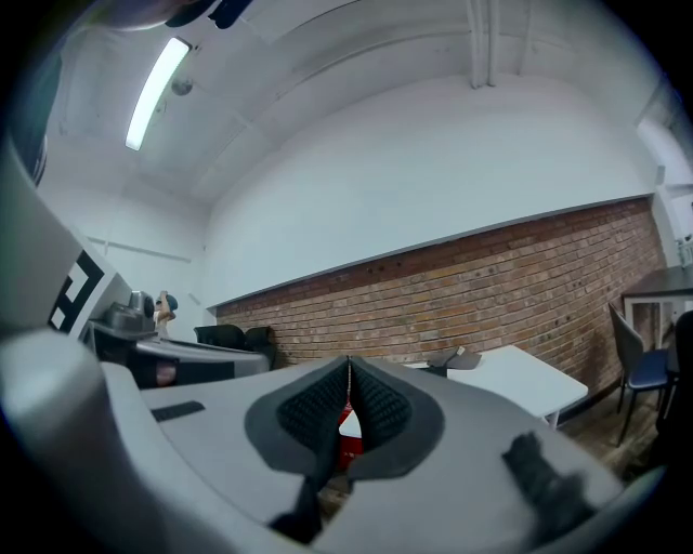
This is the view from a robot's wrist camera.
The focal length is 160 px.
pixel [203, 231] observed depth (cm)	226.0
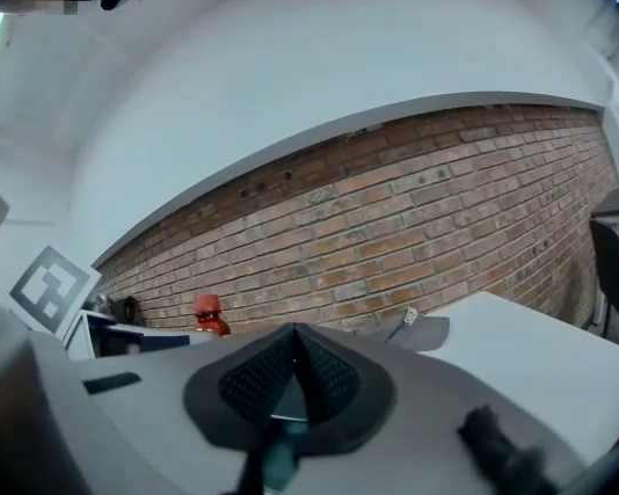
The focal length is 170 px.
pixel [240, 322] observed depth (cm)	68.5
